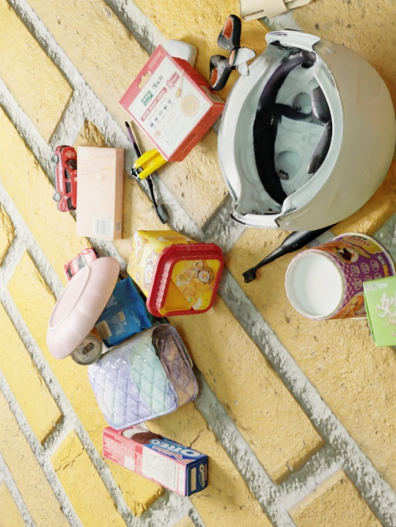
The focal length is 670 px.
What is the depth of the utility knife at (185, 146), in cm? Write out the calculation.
Edges: (132, 168), (209, 128)
True span across the view ~ 13.3 cm
Apparent span = sqrt((209 - 132)**2 + (168 - 128)**2) = 87 px
Distance from the camera = focal length * true span / apparent span = 670 * 13.3 / 87 = 102.4 cm
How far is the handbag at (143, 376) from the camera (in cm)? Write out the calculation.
Edges: (96, 401), (190, 356)
True span across the view ~ 17.1 cm
Apparent span = sqrt((190 - 96)**2 + (401 - 356)**2) = 104 px
Distance from the camera = focal length * true span / apparent span = 670 * 17.1 / 104 = 110.2 cm
